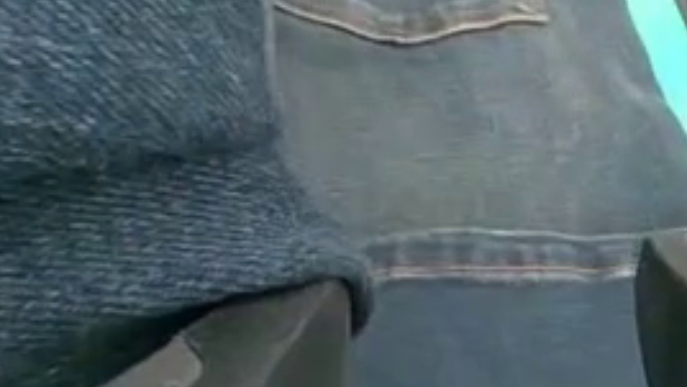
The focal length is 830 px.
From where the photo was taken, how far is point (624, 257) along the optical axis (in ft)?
0.945

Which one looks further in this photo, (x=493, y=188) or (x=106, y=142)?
(x=493, y=188)

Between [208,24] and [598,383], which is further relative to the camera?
[598,383]

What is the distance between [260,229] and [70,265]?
0.070 feet

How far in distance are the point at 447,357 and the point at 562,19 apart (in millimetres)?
177

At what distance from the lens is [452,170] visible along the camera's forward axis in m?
0.295

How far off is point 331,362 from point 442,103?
0.230 metres

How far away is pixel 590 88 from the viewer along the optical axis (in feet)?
1.091

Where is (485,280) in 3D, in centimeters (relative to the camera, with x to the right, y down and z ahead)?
(4.7, 2.8, 27.2)

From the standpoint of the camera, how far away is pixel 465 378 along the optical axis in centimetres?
25.2

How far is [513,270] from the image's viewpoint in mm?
276

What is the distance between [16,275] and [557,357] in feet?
0.666

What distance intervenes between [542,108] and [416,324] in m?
0.111

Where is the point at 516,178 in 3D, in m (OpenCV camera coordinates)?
(0.063, -0.006, 0.299)

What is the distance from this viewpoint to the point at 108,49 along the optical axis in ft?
0.312

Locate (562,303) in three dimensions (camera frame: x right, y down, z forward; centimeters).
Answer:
(7.3, 3.6, 27.4)

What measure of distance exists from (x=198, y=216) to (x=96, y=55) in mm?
22

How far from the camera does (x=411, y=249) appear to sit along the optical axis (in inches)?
10.74

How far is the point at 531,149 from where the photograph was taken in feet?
1.009

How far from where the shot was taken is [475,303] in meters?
0.267
